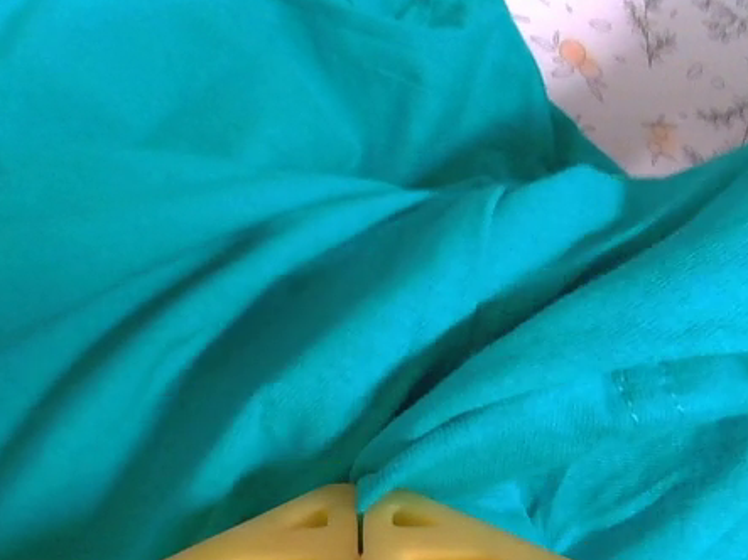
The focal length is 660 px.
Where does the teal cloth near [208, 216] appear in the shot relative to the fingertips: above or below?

above

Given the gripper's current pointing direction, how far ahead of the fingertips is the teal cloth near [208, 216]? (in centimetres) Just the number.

4.8

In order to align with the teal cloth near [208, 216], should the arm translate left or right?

left

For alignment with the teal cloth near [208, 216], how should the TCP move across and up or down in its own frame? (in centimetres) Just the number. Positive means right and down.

(-2.8, -2.7)

